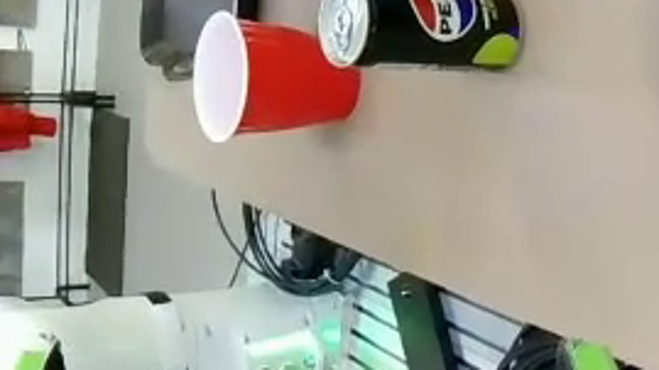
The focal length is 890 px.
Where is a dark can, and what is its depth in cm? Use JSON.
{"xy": [373, 20], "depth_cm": 47.6}
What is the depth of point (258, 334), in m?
0.973
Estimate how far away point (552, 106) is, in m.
0.506
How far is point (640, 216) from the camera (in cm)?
44.7
